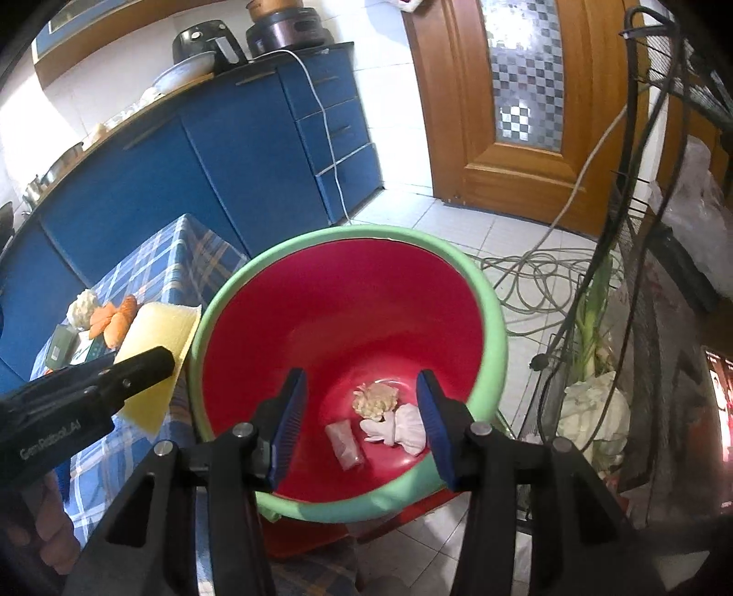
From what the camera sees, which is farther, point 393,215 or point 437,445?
point 393,215

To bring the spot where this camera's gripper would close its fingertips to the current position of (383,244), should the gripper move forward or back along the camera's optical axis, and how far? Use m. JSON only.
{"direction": "forward", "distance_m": 0.128}

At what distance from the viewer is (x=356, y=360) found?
0.38 m

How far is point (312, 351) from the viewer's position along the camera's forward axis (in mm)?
342

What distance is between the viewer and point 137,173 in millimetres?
490

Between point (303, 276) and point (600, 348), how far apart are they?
0.45m

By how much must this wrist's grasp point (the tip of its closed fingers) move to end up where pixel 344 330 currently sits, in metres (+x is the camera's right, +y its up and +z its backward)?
(-0.025, 0.002, -0.217)

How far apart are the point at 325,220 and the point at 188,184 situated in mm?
616

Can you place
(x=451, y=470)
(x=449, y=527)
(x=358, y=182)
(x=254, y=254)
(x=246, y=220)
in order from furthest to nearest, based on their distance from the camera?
(x=358, y=182)
(x=254, y=254)
(x=246, y=220)
(x=449, y=527)
(x=451, y=470)

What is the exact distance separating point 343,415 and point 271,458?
0.32 meters

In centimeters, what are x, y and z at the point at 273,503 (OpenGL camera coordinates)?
(-5.1, -11.4, -12.5)

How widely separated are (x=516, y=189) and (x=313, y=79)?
2.871 feet

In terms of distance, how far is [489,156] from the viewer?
0.87 metres

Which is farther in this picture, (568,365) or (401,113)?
(401,113)

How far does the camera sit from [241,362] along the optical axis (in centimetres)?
26.0

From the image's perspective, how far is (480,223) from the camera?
3.439 feet

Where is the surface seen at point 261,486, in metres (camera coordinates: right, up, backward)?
(-0.028, -0.050, -0.061)

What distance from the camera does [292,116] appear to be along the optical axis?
80.6 centimetres

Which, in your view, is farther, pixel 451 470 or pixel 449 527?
pixel 449 527

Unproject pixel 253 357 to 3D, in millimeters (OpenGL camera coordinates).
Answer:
(-116, -58, -275)

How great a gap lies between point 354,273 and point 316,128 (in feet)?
2.94

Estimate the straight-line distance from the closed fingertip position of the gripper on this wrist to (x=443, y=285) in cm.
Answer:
13.3

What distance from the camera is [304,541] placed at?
0.18m

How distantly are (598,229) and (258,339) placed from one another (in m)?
1.19

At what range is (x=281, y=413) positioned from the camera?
8.6 centimetres

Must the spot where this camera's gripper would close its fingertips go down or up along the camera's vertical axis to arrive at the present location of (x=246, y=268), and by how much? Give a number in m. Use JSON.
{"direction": "up", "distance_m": 0.070}

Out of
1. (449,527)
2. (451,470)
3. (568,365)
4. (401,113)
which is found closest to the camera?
(451,470)
